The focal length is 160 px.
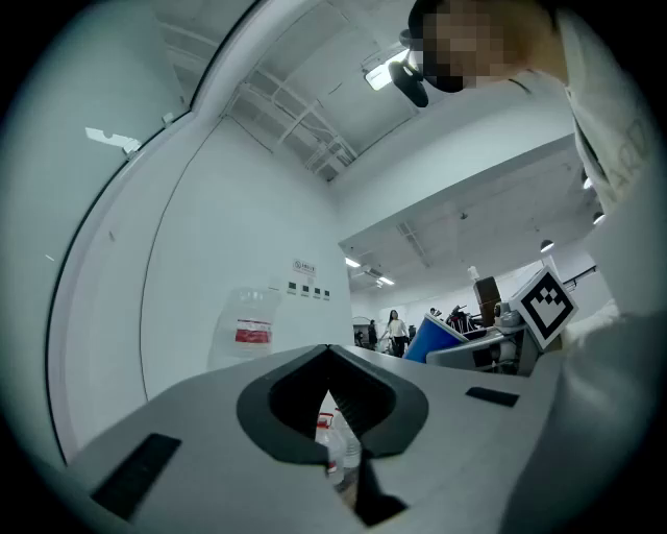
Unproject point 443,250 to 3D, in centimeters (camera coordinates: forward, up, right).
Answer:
(401.7, 45.3, 325.4)

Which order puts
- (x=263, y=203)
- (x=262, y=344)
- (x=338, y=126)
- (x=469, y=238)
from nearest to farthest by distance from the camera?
(x=262, y=344), (x=263, y=203), (x=338, y=126), (x=469, y=238)

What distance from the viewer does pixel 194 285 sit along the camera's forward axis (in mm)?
717

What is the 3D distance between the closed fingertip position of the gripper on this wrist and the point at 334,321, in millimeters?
1526

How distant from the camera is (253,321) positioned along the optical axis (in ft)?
2.269

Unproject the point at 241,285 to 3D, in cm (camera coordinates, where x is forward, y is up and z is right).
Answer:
(94.6, -12.4, -59.4)

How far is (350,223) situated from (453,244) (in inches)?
142.66

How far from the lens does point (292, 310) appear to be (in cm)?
119.9

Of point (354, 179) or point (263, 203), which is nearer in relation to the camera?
point (263, 203)

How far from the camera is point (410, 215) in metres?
1.732

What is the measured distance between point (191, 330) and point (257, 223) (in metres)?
0.904

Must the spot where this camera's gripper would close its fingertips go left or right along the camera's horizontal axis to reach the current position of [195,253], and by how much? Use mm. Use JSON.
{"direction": "left", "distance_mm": 820}

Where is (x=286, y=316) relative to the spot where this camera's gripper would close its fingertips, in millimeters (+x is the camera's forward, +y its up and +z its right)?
(1026, -328, -355)

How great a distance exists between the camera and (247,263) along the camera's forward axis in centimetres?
103.0

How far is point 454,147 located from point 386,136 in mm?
1131

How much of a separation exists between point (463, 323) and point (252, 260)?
2.469 m

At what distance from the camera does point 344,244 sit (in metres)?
2.199

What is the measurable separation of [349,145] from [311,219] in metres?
1.495

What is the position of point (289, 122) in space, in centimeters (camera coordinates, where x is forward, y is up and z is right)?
(160.6, 189.9, -56.2)

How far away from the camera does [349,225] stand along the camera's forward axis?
2116 millimetres

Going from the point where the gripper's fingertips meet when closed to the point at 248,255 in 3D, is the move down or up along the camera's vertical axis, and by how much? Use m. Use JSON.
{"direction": "up", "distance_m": 0.135}

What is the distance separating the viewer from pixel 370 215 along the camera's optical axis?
1.924 metres

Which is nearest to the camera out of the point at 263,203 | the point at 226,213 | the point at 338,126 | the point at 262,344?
the point at 262,344

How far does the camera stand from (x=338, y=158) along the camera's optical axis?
2180 millimetres

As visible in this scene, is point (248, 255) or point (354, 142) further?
point (354, 142)

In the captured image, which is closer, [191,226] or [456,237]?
[191,226]

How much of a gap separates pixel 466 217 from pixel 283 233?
4047 millimetres
